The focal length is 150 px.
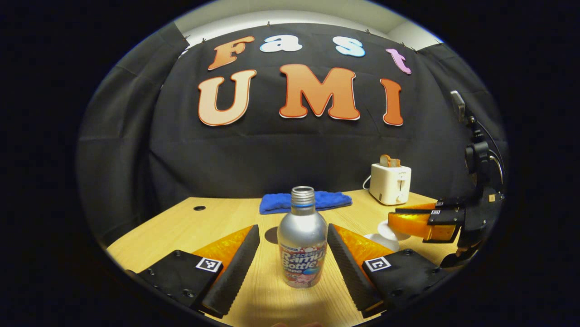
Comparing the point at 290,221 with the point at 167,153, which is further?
the point at 167,153

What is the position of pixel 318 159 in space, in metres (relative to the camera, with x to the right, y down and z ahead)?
(0.116, -0.030, 0.573)

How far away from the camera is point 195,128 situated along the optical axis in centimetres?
51.6

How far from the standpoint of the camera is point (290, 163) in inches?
22.53

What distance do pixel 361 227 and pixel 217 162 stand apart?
0.574 m

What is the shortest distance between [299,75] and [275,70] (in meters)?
0.111

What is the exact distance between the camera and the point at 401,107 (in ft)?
1.714

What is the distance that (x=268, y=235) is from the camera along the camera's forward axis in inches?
12.57

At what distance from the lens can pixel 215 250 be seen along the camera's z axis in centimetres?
8.5

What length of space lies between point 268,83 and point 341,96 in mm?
308

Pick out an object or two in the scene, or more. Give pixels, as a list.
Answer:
- water bottle (302,242)

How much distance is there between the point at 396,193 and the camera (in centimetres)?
40.1

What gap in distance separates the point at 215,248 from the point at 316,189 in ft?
1.814

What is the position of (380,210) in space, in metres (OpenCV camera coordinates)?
(0.303, 0.168, 0.396)

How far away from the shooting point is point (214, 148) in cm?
53.4

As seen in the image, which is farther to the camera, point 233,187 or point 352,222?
point 233,187

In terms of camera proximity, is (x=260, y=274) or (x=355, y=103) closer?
(x=260, y=274)

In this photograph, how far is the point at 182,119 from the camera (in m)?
0.513
